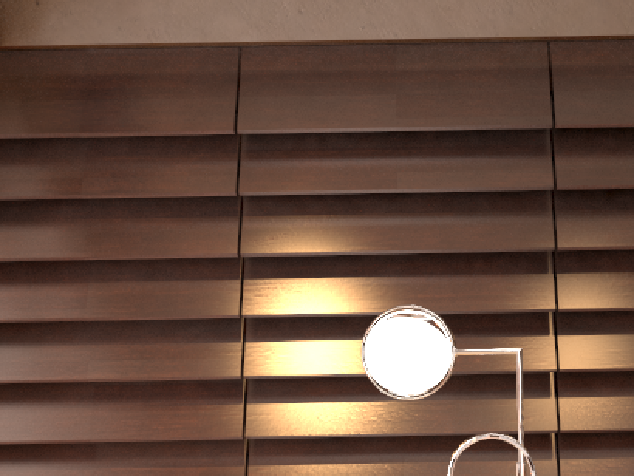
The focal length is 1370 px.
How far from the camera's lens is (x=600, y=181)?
13.8 feet

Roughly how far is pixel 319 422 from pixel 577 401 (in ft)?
2.67

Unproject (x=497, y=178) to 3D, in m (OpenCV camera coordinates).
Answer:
(0.56, -0.18, 4.24)

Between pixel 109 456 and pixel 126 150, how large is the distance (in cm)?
97

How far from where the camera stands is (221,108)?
4.35 metres

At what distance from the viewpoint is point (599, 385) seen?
425 cm

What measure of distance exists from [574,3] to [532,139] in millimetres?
442

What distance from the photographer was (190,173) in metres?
4.35

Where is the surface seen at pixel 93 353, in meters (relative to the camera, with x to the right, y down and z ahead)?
(-0.70, 0.36, 4.37)

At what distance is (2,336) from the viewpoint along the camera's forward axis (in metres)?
4.43

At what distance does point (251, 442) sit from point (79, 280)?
74 centimetres

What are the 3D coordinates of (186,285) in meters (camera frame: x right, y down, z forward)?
(-0.41, 0.15, 4.36)

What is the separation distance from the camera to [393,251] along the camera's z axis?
4.25 metres

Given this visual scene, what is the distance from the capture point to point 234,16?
440 cm

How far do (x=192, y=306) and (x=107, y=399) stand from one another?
409mm

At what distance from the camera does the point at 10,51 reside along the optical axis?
4541mm

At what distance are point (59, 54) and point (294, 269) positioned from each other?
1016 millimetres

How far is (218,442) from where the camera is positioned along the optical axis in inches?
172
